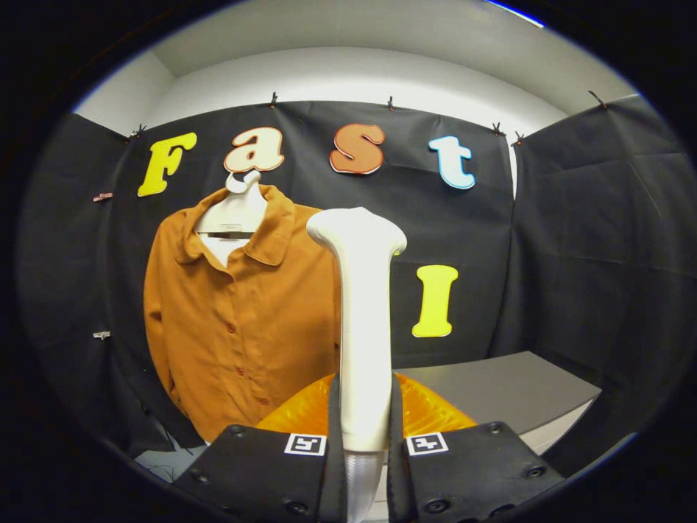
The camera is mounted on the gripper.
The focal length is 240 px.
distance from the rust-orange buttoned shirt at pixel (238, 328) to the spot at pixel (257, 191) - 0.29 metres.
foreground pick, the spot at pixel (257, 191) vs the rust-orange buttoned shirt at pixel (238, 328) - The rust-orange buttoned shirt at pixel (238, 328).
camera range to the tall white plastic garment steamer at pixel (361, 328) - 0.12 metres.
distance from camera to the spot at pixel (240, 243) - 0.39 metres.
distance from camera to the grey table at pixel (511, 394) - 0.33 metres.
